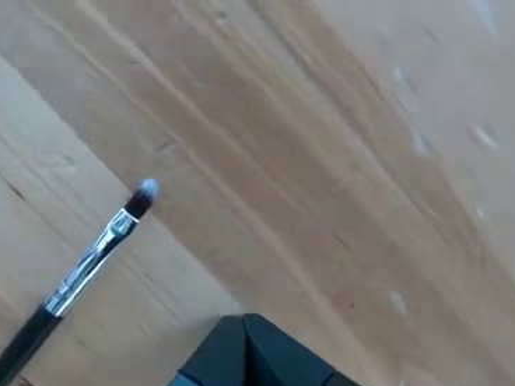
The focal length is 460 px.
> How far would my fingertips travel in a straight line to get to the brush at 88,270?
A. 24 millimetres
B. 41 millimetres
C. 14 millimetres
B. 41 millimetres
